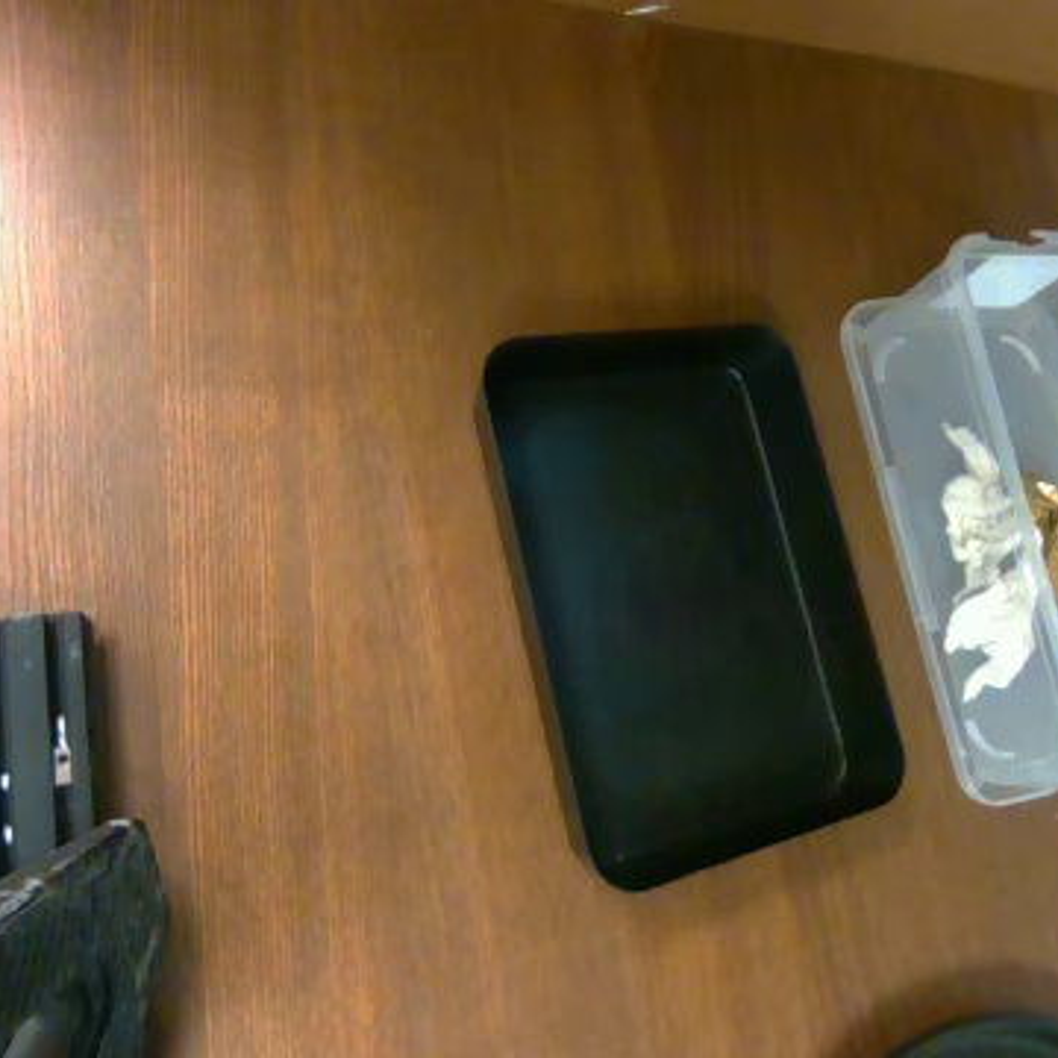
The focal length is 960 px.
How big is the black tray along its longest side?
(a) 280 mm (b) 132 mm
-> (a)
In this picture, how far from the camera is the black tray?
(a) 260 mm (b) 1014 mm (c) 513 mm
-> (c)
